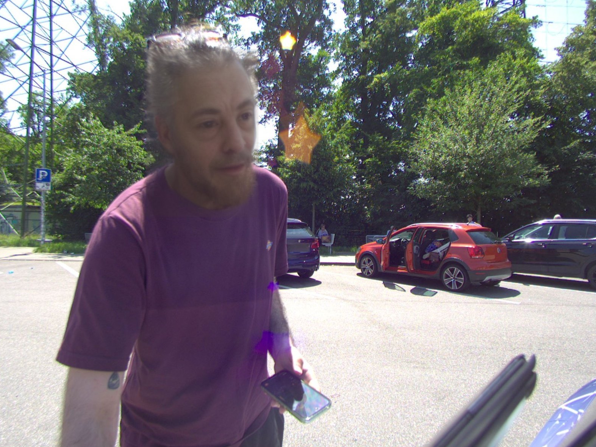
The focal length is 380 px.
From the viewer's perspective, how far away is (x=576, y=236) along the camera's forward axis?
9157 mm

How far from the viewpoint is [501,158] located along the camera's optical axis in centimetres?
1616

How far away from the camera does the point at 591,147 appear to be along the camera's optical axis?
833 inches

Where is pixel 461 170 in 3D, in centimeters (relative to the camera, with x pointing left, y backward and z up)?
(-760, -1635, 220)

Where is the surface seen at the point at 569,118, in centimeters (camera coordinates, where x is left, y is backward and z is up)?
(-1549, -2091, 552)

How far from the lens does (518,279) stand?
1005 cm

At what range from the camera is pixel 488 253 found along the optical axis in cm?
822

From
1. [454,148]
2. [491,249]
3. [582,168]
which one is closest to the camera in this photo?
[491,249]

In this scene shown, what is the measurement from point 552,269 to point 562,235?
84cm

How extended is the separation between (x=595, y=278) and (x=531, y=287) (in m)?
1.51

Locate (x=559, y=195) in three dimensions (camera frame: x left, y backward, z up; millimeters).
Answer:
(-14748, -20626, 1460)

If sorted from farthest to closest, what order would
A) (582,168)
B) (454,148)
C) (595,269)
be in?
(582,168) → (454,148) → (595,269)

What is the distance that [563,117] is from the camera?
895 inches

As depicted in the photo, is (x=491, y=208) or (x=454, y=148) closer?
(x=454, y=148)

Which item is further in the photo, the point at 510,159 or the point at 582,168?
the point at 582,168

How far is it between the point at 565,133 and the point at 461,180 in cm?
833

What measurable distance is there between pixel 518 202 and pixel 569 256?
942 centimetres

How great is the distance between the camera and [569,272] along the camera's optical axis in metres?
9.19

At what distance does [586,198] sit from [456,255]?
15982 millimetres

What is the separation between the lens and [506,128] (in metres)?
18.9

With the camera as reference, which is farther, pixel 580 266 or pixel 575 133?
pixel 575 133

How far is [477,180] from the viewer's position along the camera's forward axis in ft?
55.2

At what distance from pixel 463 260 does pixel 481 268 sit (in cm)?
41
